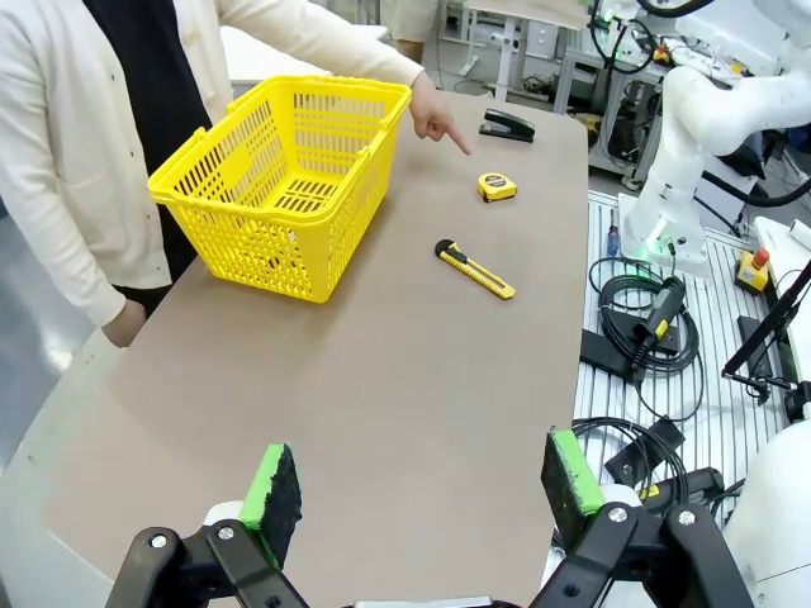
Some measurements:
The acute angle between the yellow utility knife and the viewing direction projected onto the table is 45 degrees.
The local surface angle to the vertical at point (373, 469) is 90 degrees.
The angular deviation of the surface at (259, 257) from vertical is 9 degrees.
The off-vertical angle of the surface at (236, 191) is 6 degrees.
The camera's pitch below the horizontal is 50 degrees.
